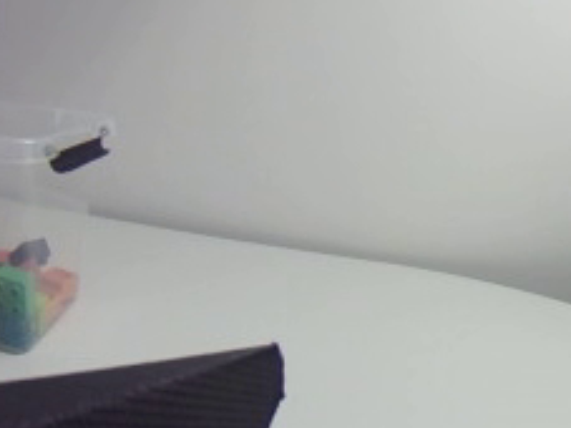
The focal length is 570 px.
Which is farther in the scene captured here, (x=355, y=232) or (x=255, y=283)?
(x=355, y=232)

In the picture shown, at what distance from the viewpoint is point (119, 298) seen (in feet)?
1.912

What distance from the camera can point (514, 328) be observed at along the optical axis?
608mm

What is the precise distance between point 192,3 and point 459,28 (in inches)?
14.68

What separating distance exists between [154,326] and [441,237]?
1.478 ft

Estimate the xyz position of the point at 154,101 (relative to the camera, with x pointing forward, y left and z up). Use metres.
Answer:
(0.799, 0.193, 0.155)

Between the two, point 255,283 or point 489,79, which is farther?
point 489,79

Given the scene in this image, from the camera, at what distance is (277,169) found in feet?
2.640

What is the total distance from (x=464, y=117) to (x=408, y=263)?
0.742 ft

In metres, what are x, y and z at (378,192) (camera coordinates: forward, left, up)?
(0.798, -0.130, 0.030)

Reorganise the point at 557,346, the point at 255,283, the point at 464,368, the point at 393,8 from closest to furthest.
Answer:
the point at 464,368
the point at 557,346
the point at 255,283
the point at 393,8

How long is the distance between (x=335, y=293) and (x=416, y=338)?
0.130m

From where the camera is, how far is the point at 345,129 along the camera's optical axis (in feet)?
2.561

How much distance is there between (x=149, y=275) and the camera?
0.654 metres

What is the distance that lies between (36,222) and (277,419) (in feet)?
0.787

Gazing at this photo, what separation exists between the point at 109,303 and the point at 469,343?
0.376 metres

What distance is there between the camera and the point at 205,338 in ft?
1.722

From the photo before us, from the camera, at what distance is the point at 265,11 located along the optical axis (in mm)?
752

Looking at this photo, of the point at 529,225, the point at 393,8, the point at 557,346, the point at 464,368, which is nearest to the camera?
the point at 464,368

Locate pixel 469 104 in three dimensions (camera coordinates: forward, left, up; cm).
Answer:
(75.3, -25.0, 15.3)

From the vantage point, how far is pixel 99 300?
1.869ft

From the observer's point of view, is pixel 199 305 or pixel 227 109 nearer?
pixel 199 305

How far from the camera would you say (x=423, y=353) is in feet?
1.753
